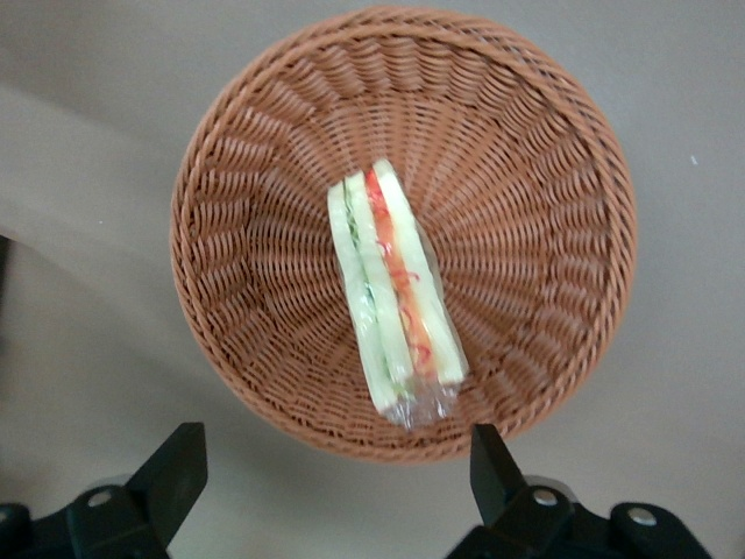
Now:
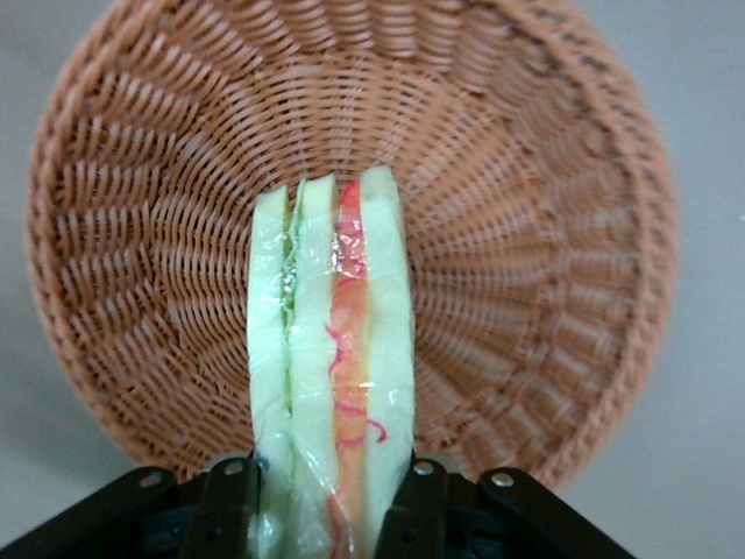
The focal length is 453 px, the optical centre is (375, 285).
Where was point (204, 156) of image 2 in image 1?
[281, 184]
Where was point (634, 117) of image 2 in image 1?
[584, 105]
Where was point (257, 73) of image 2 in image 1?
[312, 119]
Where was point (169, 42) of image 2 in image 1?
[255, 111]
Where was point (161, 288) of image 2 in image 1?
[259, 288]
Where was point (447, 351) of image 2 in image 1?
[482, 299]
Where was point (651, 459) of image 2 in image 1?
[660, 363]
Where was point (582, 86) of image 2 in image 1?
[543, 90]
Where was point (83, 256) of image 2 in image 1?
[208, 270]
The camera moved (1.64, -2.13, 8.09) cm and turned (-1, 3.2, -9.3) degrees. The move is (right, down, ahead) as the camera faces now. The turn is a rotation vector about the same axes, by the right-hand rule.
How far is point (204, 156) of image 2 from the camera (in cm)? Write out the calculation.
Match in image 1: (281, 184)
Lens distortion: small
Without the rotation = (281, 184) rotated by (1, -3.2, 9.3) degrees = (273, 158)
Shift in x = 273 - 204 = 69 px
Pixels from centre = 273 - 375 = -102 px
Depth = (focal length × move right - pixels from centre × move ahead) / shift = (453 × 1.64 - (-102) × 8.09) / 69 = (742.92 - (-825.18)) / 69 = 1568.1 / 69 = 22.7 cm
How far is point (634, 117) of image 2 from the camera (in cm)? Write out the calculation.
Match in image 1: (584, 105)
Lens distortion: small
Without the rotation = (584, 105) rotated by (1, -3.2, 9.3) degrees = (582, 134)
Shift in x = 582 - 634 = -52 px
Pixels from centre = 582 - 375 = 207 px
Depth = (focal length × move right - pixels from centre × move ahead) / shift = (453 × 1.64 - 207 × 8.09) / (-52) = (742.92 - 1674.63) / (-52) = -931.71 / (-52) = 17.9 cm
